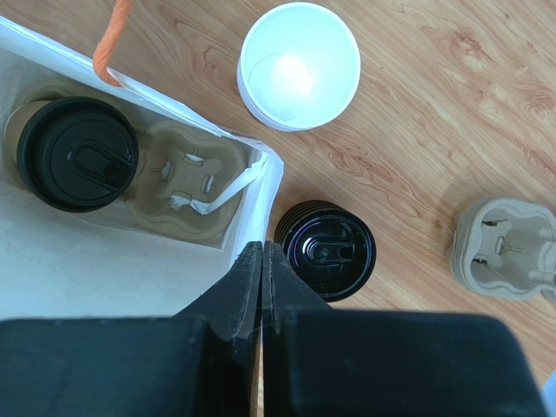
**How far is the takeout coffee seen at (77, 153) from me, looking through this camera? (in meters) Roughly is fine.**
0.26 meters

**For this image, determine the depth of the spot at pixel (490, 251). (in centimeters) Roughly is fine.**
44 centimeters

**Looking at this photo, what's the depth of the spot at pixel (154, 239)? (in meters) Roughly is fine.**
0.34 meters

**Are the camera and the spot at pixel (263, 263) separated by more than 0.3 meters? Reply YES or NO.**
NO

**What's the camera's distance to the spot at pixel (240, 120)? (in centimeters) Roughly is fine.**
39 centimeters

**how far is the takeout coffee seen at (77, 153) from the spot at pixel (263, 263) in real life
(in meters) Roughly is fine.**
0.21 meters

